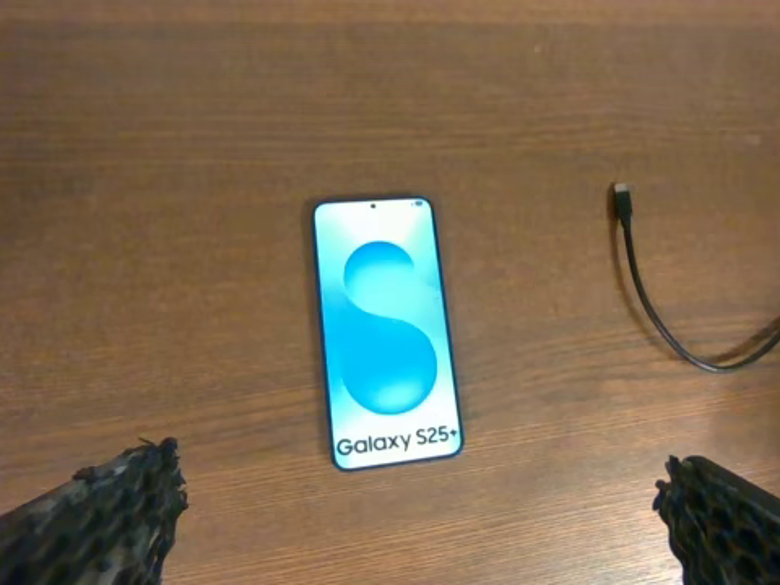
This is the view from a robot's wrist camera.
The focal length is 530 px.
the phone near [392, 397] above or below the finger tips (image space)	Above.
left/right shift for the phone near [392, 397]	0.022 metres left.
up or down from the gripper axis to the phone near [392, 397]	Down.
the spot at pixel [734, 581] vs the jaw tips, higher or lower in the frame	Lower.
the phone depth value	0.305 metres.
